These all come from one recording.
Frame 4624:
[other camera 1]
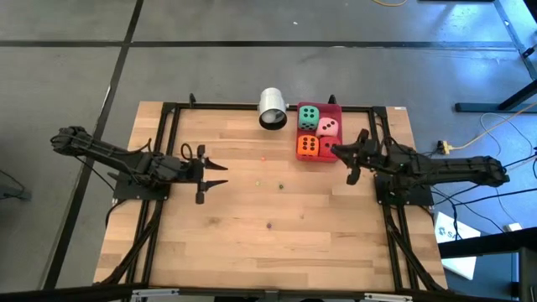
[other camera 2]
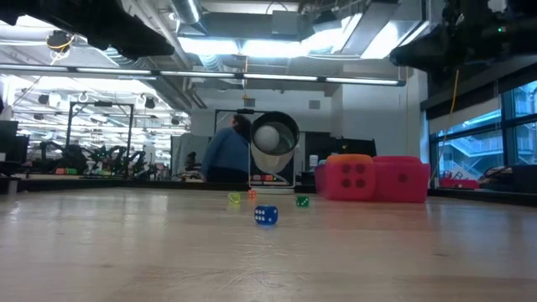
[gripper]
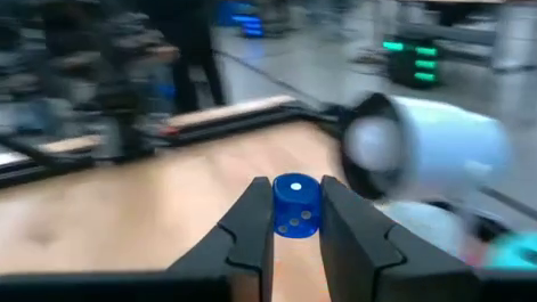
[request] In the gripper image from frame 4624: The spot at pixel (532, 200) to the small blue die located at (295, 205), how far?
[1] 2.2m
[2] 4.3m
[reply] 1
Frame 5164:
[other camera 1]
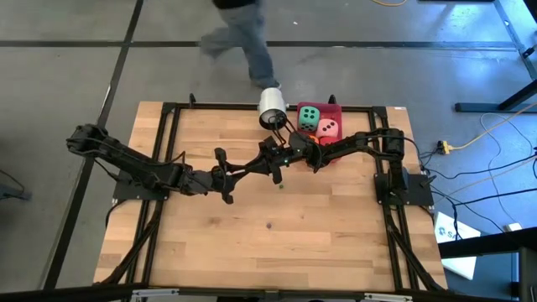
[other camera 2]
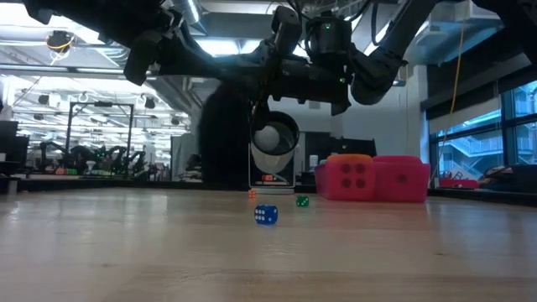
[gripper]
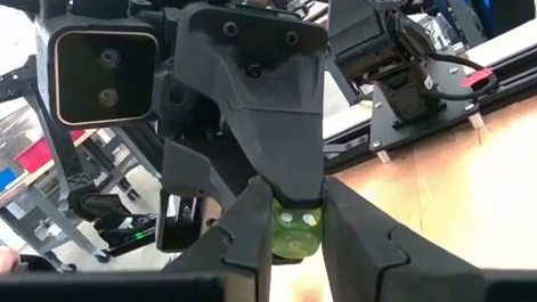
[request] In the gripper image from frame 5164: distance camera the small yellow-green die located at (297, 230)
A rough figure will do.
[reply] 0.1m
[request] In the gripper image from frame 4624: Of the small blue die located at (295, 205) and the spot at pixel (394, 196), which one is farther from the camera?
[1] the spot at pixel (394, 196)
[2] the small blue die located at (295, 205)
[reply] 1
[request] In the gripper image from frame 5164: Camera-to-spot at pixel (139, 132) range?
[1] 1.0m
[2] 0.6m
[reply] 2
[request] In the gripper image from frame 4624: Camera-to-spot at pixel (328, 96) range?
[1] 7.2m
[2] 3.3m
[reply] 2
